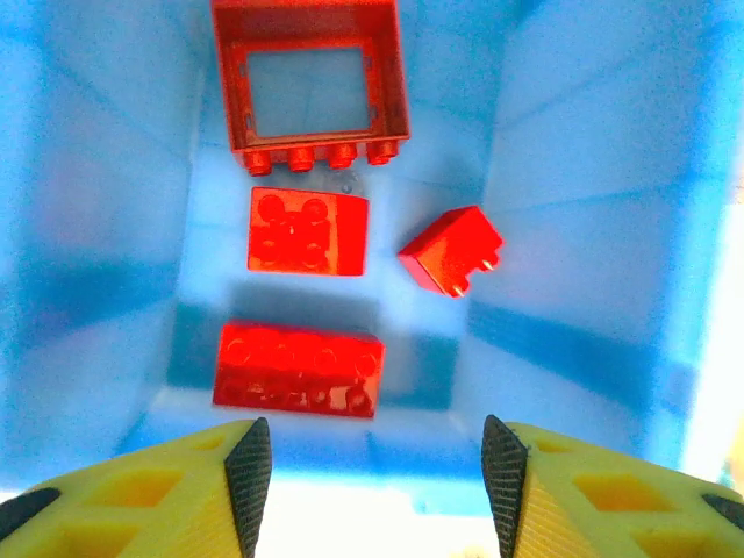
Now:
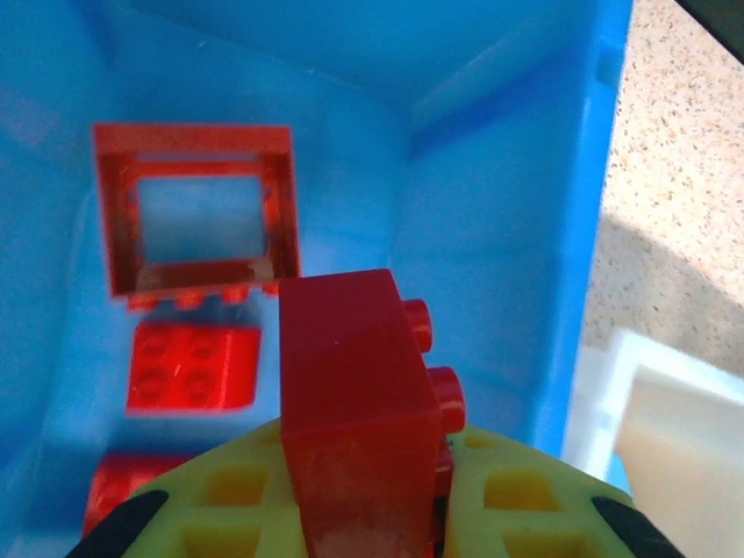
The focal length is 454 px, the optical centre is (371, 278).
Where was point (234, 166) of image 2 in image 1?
[337, 36]
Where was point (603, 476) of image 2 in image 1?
out of view
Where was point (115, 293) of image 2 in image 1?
[234, 149]
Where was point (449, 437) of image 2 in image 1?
on the gripper
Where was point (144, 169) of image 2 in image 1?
[254, 40]
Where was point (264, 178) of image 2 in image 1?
[366, 49]
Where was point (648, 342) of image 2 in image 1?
out of view
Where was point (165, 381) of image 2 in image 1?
[281, 242]
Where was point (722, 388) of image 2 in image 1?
out of view
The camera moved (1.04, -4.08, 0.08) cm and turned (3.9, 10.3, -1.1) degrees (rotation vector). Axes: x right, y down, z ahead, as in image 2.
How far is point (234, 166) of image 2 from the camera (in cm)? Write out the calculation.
Same point in image 1: (337, 36)
Lens distortion: small
Without the rotation = (337, 36) rotated by (-3.9, -10.3, 1.1) degrees = (260, 67)
Parallax in y = 67 - 166 = -99 px
Pixels from centre = 67 - 278 = -211 px
Depth = (focal length * move down - pixels from centre * move ahead) / parallax = (454 * (-4.08) - (-211) * 0.08) / (-99) = (-1852.32 - (-16.88)) / (-99) = -1835.44 / (-99) = 18.5 cm
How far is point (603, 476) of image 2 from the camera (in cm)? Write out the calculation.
Same point in image 1: out of view, so can't triangulate
Estimated depth ≈ 16.6 cm
